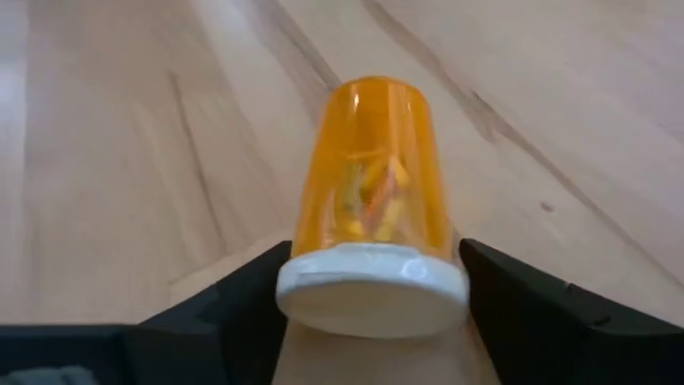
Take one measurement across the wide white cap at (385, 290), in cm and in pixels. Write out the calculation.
Real span ≈ 4.2 cm
Edges: (277, 285), (467, 295)
Apparent span = √((467 − 277)² + (295 − 285)²) = 190 px
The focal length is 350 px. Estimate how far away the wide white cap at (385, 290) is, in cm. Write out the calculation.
Depth = focal length × real span / apparent span = 350 × 4.2 / 190 = 7.7 cm
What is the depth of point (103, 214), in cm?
13.4
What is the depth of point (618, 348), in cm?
5.2
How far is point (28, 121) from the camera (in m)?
0.166
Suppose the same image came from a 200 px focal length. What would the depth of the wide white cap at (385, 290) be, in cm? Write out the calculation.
Depth = focal length × real span / apparent span = 200 × 4.2 / 190 = 4.4 cm
